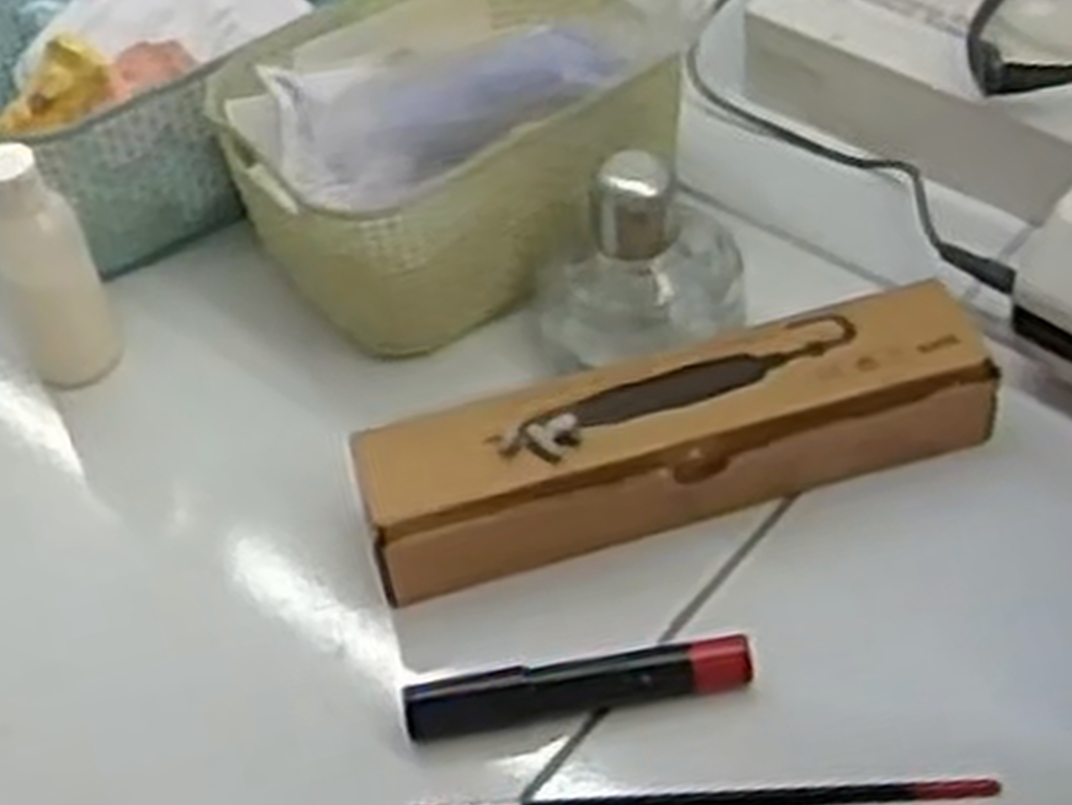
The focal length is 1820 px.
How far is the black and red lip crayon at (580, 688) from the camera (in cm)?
56.9
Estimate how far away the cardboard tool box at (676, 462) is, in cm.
61.9
